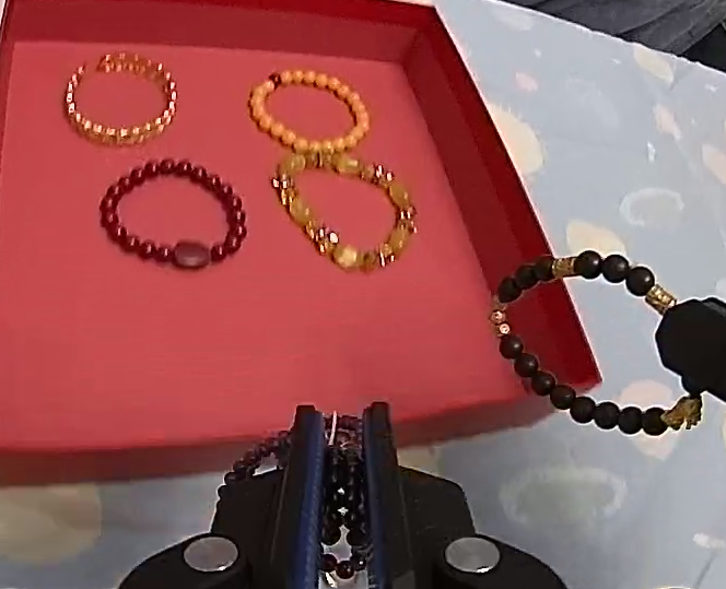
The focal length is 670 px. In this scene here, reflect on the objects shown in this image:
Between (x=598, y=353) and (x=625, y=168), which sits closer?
(x=598, y=353)

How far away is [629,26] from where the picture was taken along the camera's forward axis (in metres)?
1.062

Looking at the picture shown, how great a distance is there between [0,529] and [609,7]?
3.722ft

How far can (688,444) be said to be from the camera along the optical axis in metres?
0.340

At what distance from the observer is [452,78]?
1.179ft

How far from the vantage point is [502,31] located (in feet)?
1.574

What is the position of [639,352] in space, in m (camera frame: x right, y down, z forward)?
(0.156, 0.034, 0.359)

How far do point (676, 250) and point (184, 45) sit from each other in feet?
1.110

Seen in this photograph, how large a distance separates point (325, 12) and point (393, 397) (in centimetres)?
21.5

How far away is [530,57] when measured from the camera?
47.4 cm

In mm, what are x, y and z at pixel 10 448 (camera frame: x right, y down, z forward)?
(-104, 47, 177)

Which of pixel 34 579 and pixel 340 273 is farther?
pixel 340 273

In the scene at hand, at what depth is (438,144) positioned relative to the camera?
1.228 ft

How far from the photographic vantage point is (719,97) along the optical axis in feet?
1.897

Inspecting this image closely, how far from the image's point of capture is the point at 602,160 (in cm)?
43.9

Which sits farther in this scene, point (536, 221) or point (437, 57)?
point (437, 57)

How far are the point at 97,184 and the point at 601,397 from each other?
0.270 meters
